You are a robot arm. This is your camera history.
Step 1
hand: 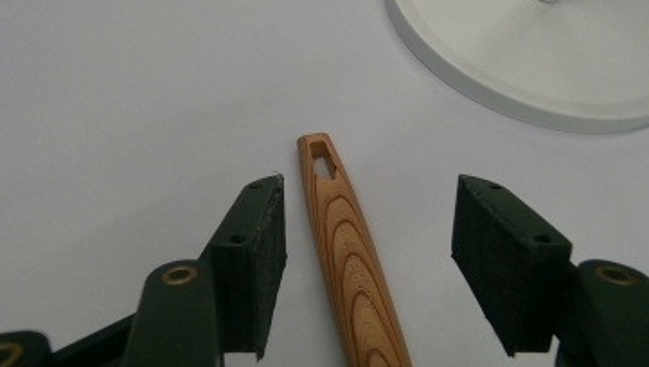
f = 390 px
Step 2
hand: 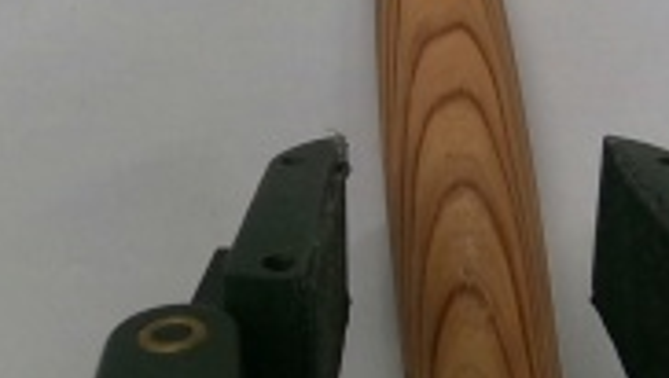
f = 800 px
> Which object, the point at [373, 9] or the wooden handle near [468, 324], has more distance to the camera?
The point at [373, 9] is the more distant one.
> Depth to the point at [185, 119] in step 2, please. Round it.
The camera is 14 cm from the point at [185, 119] in step 2.
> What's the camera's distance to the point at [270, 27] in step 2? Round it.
15 cm or so.
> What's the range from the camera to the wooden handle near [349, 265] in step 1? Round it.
Roughly 15 cm.
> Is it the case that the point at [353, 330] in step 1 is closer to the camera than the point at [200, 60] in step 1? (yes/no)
Yes
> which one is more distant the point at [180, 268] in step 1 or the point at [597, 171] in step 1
Farther: the point at [597, 171] in step 1
